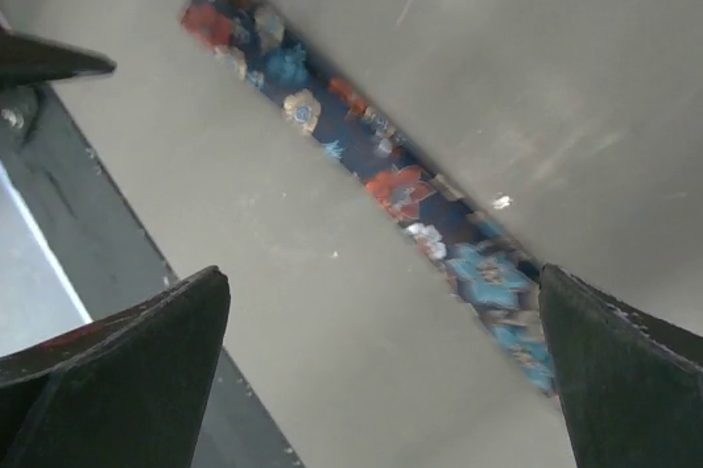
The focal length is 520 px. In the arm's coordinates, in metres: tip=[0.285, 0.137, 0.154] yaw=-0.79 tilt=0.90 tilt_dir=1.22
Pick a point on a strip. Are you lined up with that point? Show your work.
Strip: pixel (486, 268)
Going straight down, the gripper lands at: (510, 227)
Offset right in the picture: about -0.011 m
Offset up in the picture: about -0.022 m
Picture right, in the arm's axes = (cos(yaw), sin(yaw)) = (cos(-0.79), sin(-0.79)) = (0.704, -0.710)
Picture up, in the arm's axes = (-sin(yaw), cos(yaw)) = (0.710, 0.704)
Move = offset right * picture right + offset up * picture up = -0.011 * (0.704, -0.710) + (-0.022) * (0.710, 0.704) = (-0.023, -0.008) m
Goal = tip + move = (0.285, 0.137) + (-0.023, -0.008) = (0.262, 0.129) m
Length of the move = sqrt((-0.023)^2 + (-0.008)^2) = 0.024 m
Lined up (within 0.02 m)? 0.024 >= 0.02, so no
